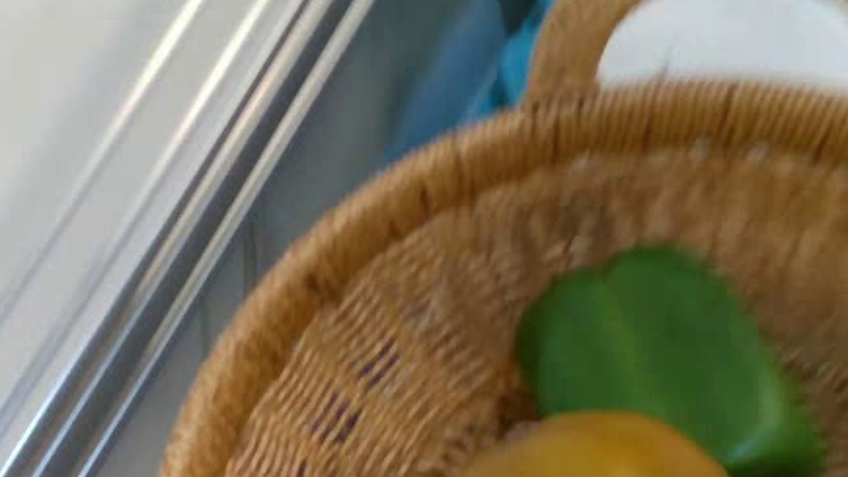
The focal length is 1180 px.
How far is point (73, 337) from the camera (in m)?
0.48
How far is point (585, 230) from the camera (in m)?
0.37
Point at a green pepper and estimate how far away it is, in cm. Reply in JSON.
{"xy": [667, 363], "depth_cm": 30.8}
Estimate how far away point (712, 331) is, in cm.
30.8
